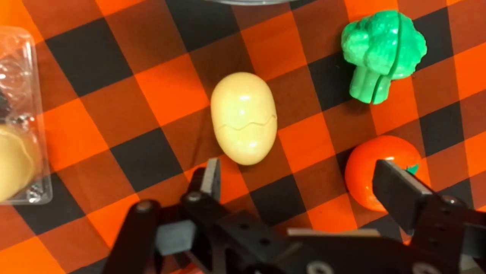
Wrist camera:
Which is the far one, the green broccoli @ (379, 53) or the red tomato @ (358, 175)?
The red tomato.

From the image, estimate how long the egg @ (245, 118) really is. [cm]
6.1 cm.

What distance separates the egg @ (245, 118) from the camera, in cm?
17.0 cm.

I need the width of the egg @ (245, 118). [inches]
1.7 in.

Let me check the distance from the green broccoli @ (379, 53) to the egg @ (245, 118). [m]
0.092 m.

